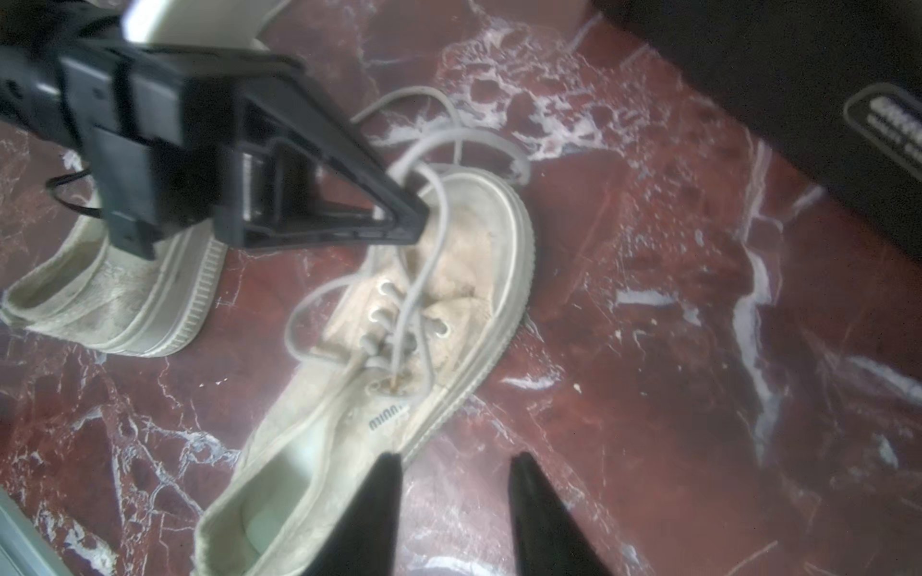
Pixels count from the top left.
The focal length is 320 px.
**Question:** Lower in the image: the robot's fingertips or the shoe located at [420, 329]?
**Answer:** In the image, the robot's fingertips appear lower than the shoe located at [420, 329].

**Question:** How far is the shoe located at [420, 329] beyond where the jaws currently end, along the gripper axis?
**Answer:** 85 millimeters from the fingertips.

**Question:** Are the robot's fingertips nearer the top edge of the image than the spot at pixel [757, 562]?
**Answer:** Yes.

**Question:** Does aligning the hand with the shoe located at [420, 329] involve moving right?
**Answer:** no

